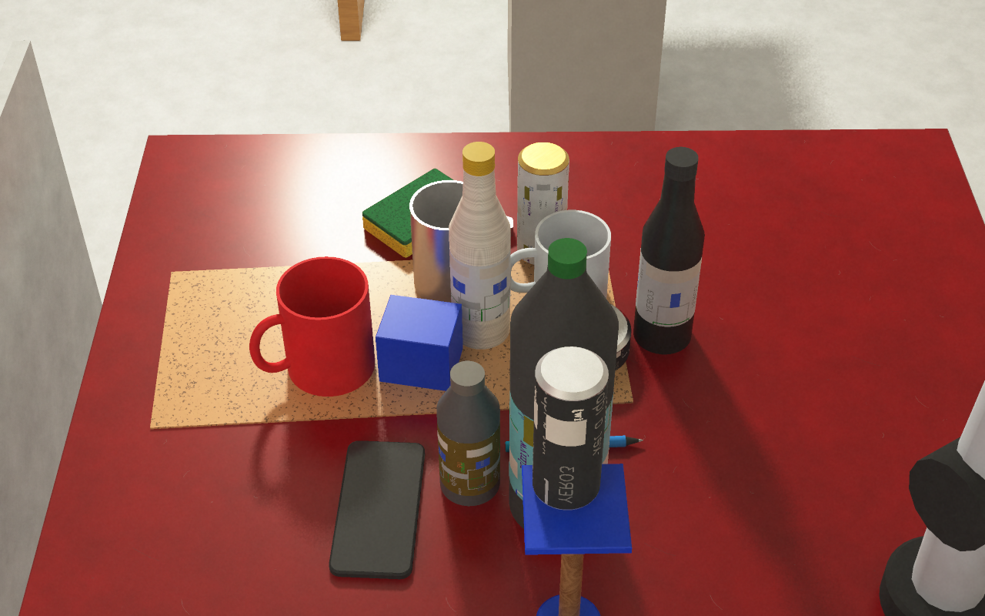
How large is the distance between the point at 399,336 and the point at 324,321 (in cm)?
8.0

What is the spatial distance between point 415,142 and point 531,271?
26.6cm

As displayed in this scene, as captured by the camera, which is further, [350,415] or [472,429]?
[350,415]

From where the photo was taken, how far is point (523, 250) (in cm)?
145.1

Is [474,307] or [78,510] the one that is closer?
[78,510]

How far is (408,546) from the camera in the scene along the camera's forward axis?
4.170ft

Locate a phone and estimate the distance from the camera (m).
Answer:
(378, 510), 1.300 m

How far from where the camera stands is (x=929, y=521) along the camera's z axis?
1126mm

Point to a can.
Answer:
[539,189]

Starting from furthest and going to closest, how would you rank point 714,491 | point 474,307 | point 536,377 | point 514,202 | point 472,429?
point 514,202 → point 474,307 → point 714,491 → point 472,429 → point 536,377

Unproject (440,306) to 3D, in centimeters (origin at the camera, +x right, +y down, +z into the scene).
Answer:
(-5.1, -0.1, 140.7)

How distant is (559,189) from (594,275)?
0.098 metres

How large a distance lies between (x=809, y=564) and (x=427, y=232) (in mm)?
490

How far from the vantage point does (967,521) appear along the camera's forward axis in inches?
42.69

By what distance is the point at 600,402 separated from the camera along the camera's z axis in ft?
3.360

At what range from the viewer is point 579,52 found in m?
2.778

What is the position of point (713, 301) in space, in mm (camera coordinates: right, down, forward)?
(234, -7, 1506)

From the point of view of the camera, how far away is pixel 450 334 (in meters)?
1.379

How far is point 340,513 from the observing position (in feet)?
4.258
